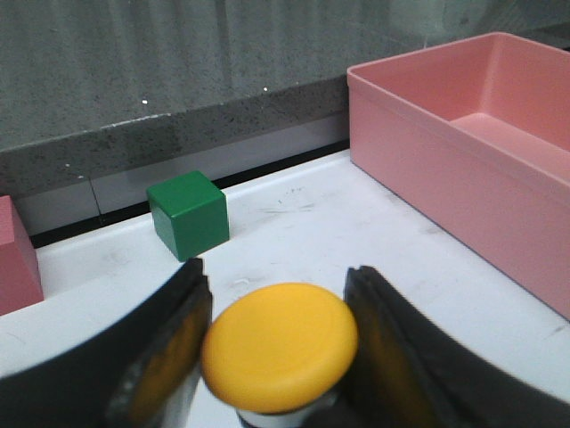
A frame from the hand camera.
> How far is the spot at (394,281) to the spot at (191,149)?
A) 888 mm
B) 433 mm
C) 1820 mm
D) 211 mm
D)
> Taking depth into account, what's the distance between the spot at (352,260) and the spot at (95,79)?
A) 301 mm
B) 597 mm
A)
> Which sits closer to the camera, the spot at (394,281) or the spot at (95,79), in this frame?
A) the spot at (95,79)
B) the spot at (394,281)
B)
> What depth does the camera see the spot at (191,149) at?
A) 401 mm
B) 724 mm
A)
